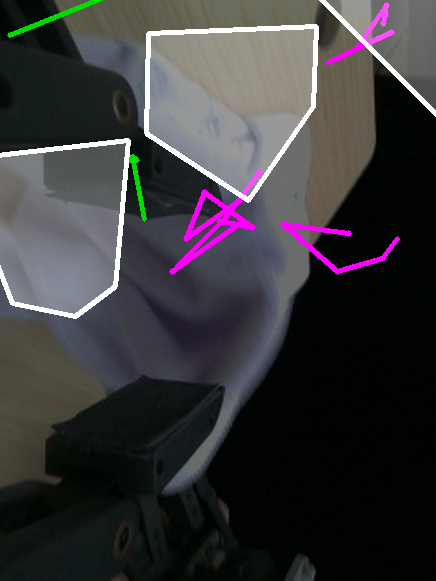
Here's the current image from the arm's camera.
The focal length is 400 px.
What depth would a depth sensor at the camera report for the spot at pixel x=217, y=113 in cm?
about 28.7 cm
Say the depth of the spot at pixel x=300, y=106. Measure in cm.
about 39.0 cm
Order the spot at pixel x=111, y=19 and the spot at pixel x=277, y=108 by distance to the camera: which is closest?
the spot at pixel x=111, y=19
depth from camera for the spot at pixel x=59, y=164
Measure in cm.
about 7.4 cm
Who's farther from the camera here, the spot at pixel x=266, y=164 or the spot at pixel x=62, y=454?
the spot at pixel x=266, y=164
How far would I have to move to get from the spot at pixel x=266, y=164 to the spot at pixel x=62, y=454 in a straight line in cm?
about 30.0 cm
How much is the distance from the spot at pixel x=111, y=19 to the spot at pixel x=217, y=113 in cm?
about 9.8 cm
